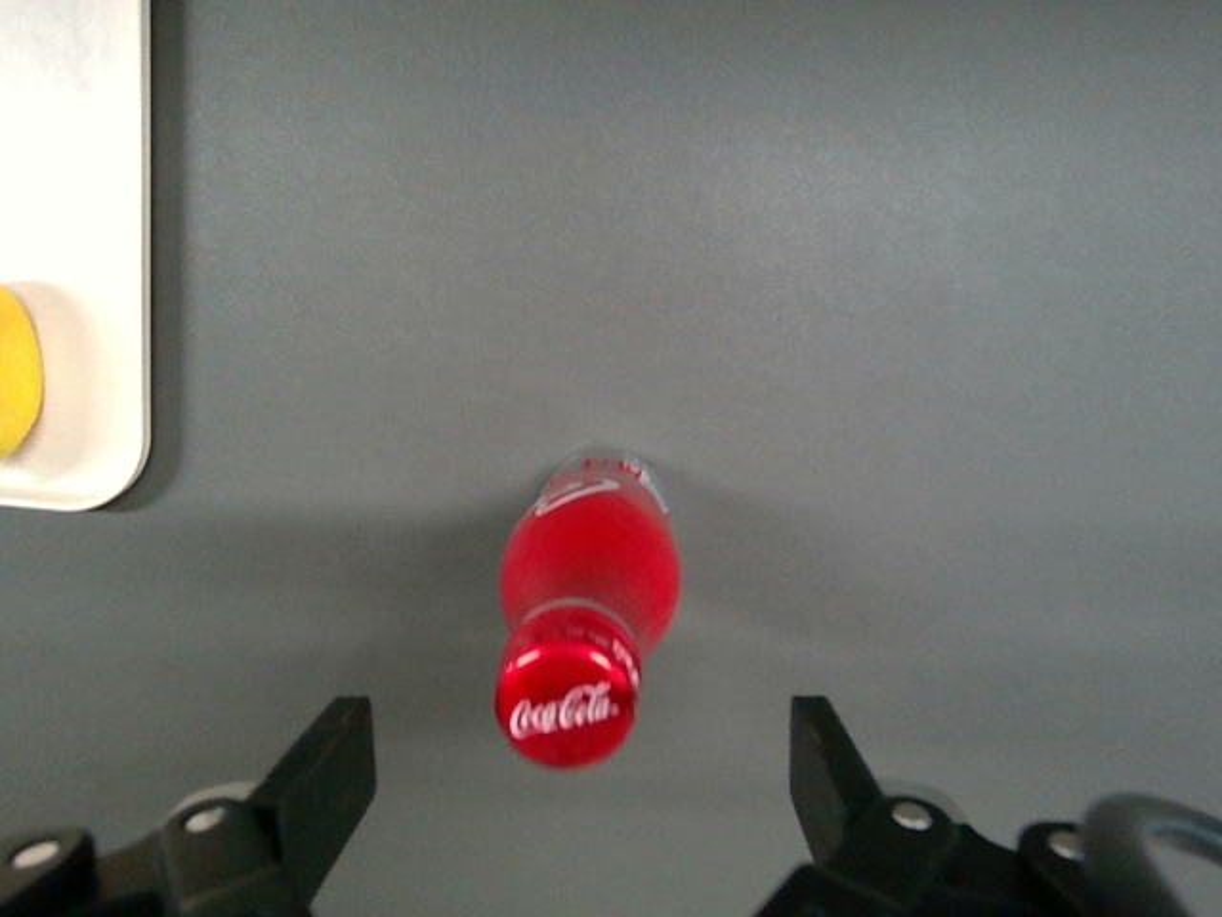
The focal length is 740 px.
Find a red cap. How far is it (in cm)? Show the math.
Pixel: (569, 663)
Edge pixels: (555, 764), (580, 606)
Span in pixels = √((580 - 555)² + (764 - 606)²) = 160 px
Real span ≈ 2.9 cm
Depth = focal length × real span / span in pixels = 740 × 2.9 / 160 = 13.4 cm
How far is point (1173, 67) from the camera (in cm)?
28.6
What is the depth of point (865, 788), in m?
0.106
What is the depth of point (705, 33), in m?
0.287
